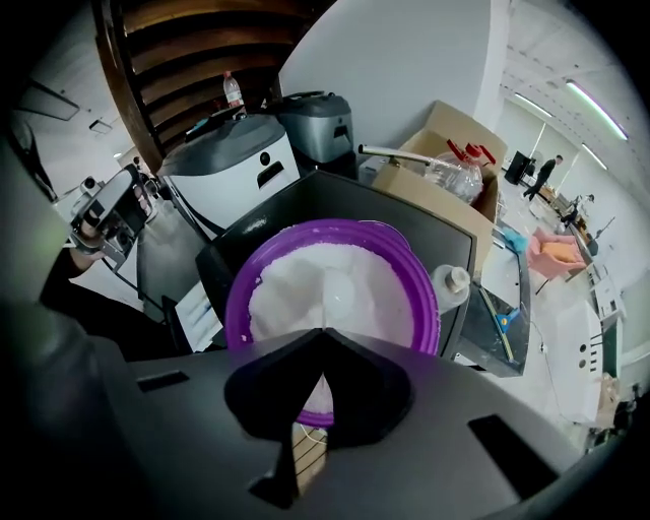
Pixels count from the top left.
Prompt: Which is closest to the camera between the small capped bottle @ (448, 282) and the purple tub @ (418, 294)?
Response: The purple tub.

Prompt: Would you say the surface at (389, 213) or the surface at (393, 291) is farther from the camera?
Response: The surface at (389, 213).

Prompt: What's the distance to the surface at (252, 150) from the camera position?
Response: About 17.7 in.

Prompt: how about the surface at (302, 240), is it farther than 10 in from the camera
Reply YES or NO.
Response: NO.

